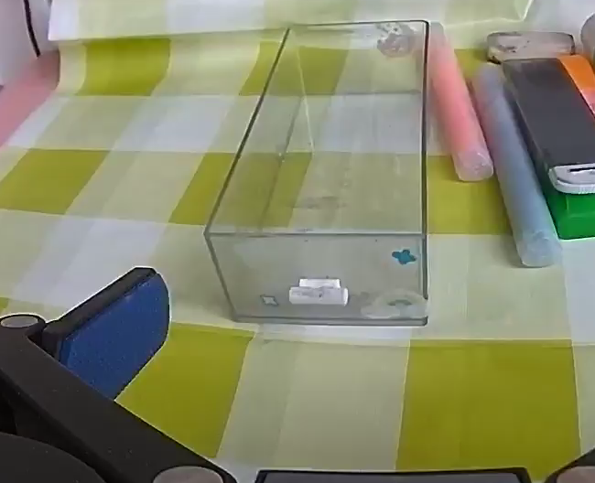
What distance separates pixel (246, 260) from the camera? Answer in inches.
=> roughly 9.0 in
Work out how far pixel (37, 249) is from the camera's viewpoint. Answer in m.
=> roughly 0.298 m
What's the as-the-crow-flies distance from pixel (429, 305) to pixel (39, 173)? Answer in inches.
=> roughly 8.5 in
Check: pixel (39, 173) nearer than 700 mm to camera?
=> yes
